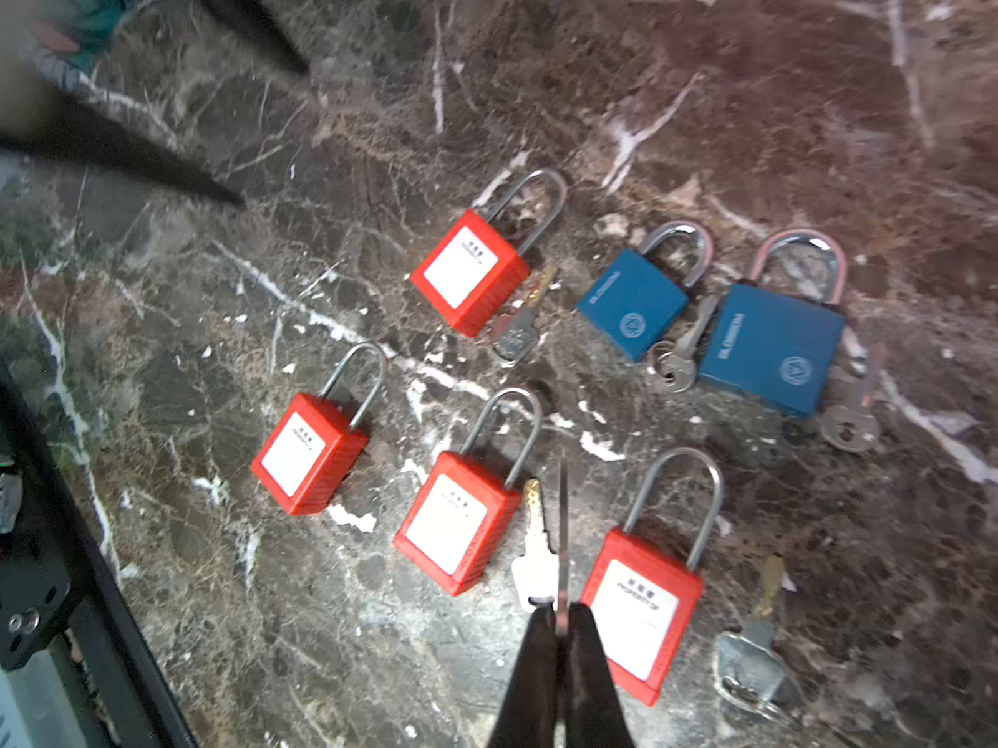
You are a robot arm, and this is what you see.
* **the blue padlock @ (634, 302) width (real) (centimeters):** 3.7
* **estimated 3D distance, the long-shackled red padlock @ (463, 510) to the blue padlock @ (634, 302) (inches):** 4.4
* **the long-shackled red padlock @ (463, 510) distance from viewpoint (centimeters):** 18.3
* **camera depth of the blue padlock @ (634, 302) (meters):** 0.184
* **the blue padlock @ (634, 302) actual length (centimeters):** 6.2
